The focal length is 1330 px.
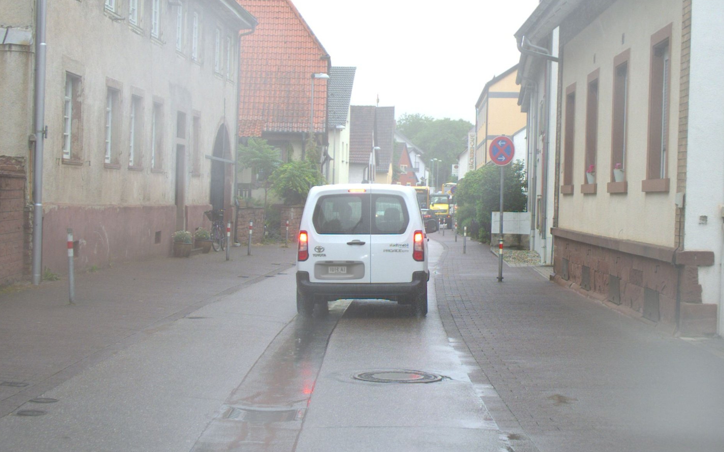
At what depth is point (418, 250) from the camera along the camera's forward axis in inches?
679

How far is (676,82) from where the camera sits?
17.3 m

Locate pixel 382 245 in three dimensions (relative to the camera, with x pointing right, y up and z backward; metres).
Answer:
(0.26, -0.25, -17.23)

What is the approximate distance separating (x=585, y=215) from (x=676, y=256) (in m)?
8.57

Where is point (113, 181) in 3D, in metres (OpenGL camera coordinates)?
(-4.75, 0.84, -25.41)

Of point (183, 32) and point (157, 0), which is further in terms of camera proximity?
point (183, 32)

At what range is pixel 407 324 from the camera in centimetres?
1715

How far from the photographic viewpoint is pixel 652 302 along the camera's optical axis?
1754 centimetres

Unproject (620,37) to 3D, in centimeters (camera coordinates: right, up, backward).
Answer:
(408, 296, -2100)

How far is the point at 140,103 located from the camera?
27.4 meters

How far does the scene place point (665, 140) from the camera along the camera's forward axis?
17.3 metres

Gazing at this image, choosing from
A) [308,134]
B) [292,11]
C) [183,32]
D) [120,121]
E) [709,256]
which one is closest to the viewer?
[709,256]

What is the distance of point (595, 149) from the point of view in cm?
2350

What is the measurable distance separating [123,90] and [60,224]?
5.40 metres

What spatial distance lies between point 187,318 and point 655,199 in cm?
638

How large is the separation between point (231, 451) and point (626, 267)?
40.5ft

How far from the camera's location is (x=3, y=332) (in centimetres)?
1419

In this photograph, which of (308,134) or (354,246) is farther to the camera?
(308,134)

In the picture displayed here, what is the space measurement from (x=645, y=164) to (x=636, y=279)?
1.64 metres

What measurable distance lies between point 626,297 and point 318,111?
3407 centimetres

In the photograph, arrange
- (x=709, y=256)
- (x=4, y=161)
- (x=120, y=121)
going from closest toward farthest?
(x=709, y=256) < (x=4, y=161) < (x=120, y=121)

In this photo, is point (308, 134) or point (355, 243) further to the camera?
point (308, 134)

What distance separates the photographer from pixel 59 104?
21.8 meters
